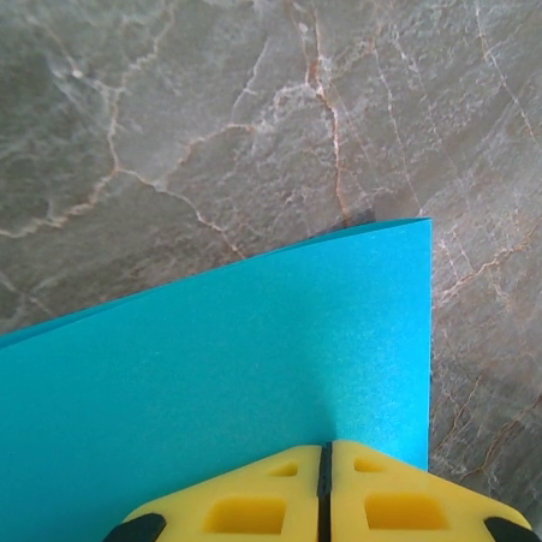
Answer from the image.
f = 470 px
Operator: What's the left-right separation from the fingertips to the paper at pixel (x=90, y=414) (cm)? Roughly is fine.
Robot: left: 3 cm
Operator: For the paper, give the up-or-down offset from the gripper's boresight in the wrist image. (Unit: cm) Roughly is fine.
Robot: up: 3 cm
